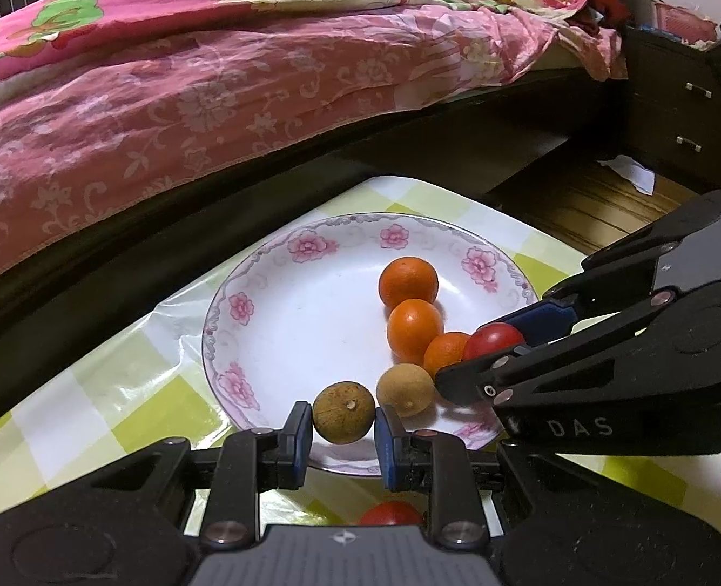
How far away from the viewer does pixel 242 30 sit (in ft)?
0.858

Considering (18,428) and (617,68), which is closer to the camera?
(18,428)

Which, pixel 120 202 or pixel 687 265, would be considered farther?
pixel 120 202

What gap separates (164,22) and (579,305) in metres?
0.315

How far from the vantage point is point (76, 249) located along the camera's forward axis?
0.213m

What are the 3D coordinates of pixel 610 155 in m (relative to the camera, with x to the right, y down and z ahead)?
(0.858, -0.485, 1.134)

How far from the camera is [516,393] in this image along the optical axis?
0.113 m

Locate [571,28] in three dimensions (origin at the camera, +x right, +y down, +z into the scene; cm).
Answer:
(49.5, -62.2, 69.2)

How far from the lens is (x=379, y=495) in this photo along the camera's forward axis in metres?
0.166

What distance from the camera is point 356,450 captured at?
0.167 meters

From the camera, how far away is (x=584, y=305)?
15.3 centimetres

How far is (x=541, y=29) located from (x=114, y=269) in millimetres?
657

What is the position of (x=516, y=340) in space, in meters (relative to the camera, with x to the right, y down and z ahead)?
(0.067, 0.020, 0.164)

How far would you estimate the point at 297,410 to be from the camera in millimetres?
132

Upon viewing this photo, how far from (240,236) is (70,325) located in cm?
14.0

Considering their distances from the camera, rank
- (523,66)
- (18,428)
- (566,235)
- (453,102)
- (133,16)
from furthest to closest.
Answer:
(566,235) → (523,66) → (453,102) → (133,16) → (18,428)

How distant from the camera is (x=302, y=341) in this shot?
0.226 meters

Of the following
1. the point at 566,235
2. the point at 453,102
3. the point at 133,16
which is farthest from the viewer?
the point at 566,235

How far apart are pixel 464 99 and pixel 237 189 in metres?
0.318

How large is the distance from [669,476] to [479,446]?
0.405ft

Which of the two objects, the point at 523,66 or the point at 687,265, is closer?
the point at 687,265

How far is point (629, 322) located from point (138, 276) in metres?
0.269

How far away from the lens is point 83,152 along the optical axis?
19.2cm
